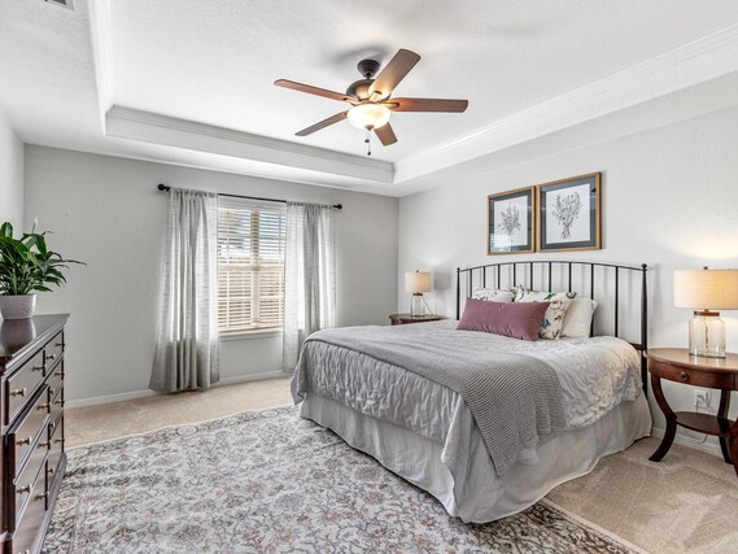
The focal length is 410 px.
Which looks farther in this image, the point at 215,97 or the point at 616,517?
the point at 215,97

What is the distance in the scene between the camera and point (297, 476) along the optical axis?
8.10 feet

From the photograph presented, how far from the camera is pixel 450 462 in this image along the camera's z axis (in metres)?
1.93

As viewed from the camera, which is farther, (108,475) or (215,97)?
(215,97)

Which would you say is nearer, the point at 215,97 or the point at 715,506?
the point at 715,506

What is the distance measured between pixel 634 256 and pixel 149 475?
3.80 meters

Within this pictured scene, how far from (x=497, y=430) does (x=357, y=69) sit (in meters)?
2.30

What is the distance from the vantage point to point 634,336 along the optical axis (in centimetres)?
330

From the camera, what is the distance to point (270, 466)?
259 centimetres

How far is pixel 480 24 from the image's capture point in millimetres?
2245

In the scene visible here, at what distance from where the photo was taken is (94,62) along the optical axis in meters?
2.22

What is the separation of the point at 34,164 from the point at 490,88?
3832 mm

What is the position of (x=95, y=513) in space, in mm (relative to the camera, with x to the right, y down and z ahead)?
(-1392, 1198, 2067)

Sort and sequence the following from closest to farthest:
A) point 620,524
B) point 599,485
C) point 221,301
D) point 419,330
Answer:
point 620,524
point 599,485
point 419,330
point 221,301

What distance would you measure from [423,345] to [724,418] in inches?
75.3

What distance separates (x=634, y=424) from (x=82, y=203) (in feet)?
16.1

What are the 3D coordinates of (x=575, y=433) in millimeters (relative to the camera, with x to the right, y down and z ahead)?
(1228, 936, 2480)

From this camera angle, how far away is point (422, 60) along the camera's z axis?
2.59 meters

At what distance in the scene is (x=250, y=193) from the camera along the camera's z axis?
464cm

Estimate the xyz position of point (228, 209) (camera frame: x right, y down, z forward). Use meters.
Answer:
(-1.55, -0.75, 4.52)

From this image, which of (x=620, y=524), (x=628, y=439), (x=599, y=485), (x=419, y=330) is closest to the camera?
(x=620, y=524)

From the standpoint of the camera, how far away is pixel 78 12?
5.86ft

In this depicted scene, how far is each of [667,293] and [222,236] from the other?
4117mm
